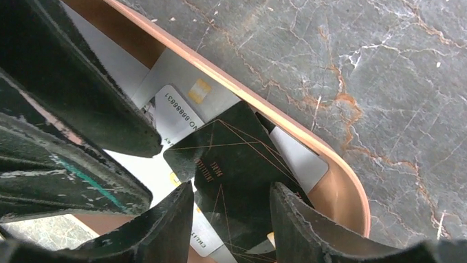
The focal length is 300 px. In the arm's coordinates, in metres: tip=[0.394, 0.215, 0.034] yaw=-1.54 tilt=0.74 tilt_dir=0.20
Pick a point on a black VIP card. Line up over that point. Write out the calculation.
Black VIP card: at (226, 155)
Spot straight below the gripper: (233, 184)
Offset right in the image ≈ -0.004 m
Offset up in the image ≈ 0.015 m
Image right, in the arm's axes = (cos(yaw), sin(yaw)) = (cos(-1.54), sin(-1.54)) = (0.031, -1.000)
Image up, in the arm's axes = (-sin(yaw), cos(yaw)) = (1.000, 0.031)
Move = offset right × image right + offset up × image up = -0.004 × (0.031, -1.000) + 0.015 × (1.000, 0.031) = (0.015, 0.004) m
Target = tip + move = (0.394, 0.215) + (0.015, 0.004) = (0.409, 0.219) m
Distance to move = √(0.015² + 0.004²) = 0.016 m
Lined up to begin with (within 0.02 m)? 0.016 < 0.02, so yes
